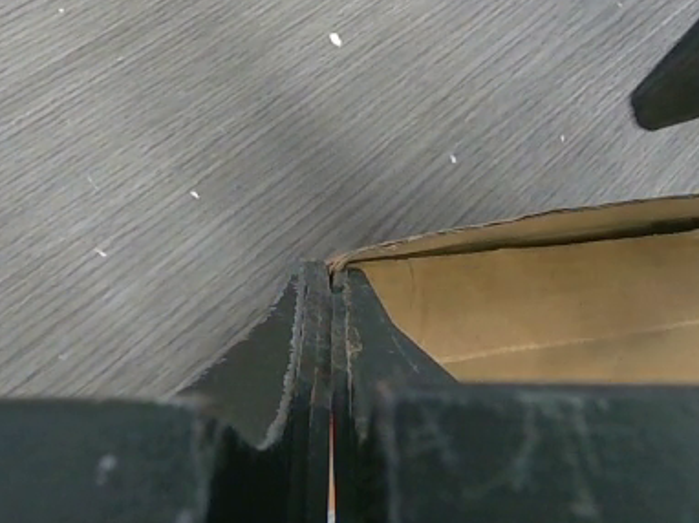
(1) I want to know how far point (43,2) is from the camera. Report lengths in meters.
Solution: 0.232 m.
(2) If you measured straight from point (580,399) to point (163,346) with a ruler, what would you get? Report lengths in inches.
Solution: 7.8 in.
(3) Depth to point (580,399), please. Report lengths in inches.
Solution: 1.4 in.
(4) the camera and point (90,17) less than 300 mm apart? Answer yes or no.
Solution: Yes.
